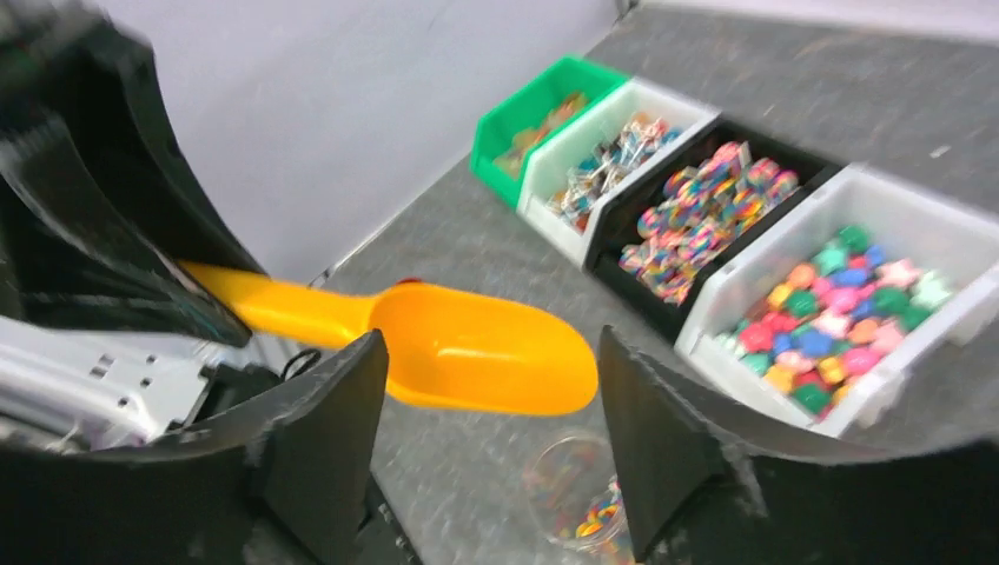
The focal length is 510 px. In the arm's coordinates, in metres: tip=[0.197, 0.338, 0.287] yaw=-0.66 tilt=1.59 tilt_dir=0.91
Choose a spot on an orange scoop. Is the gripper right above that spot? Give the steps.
Orange scoop: pixel (487, 356)
Going straight down, the gripper lands at: (655, 552)
Error right in the image ≈ -0.035 m
Error up in the image ≈ 0.047 m
Image right, in the arm's axes = (cos(yaw), sin(yaw)) = (cos(-0.66), sin(-0.66)) = (0.790, -0.613)
Image up, in the arm's axes = (-sin(yaw), cos(yaw)) = (0.613, 0.790)
Move = error right × image right + error up × image up = -0.035 × (0.790, -0.613) + 0.047 × (0.613, 0.790) = (0.001, 0.059) m
Target = tip + move = (0.197, 0.338) + (0.001, 0.059) = (0.198, 0.397) m
Distance to move = √(0.001² + 0.059²) = 0.059 m
Lined up (within 0.02 m)? 0.059 ≥ 0.02, so no
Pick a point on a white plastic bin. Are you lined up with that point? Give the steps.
White plastic bin: pixel (927, 230)
Going straight down, the gripper lands at: (655, 552)
Error right in the image ≈ 0.225 m
Error up in the image ≈ 0.166 m
Image right, in the arm's axes = (cos(yaw), sin(yaw)) = (cos(-0.66), sin(-0.66)) = (0.790, -0.613)
Image up, in the arm's axes = (-sin(yaw), cos(yaw)) = (0.613, 0.790)
Move = error right × image right + error up × image up = 0.225 × (0.790, -0.613) + 0.166 × (0.613, 0.790) = (0.280, -0.007) m
Target = tip + move = (0.197, 0.338) + (0.280, -0.007) = (0.477, 0.331) m
Distance to move = √(0.280² + (-0.007)²) = 0.280 m
Lined up (within 0.02 m)? 0.280 ≥ 0.02, so no
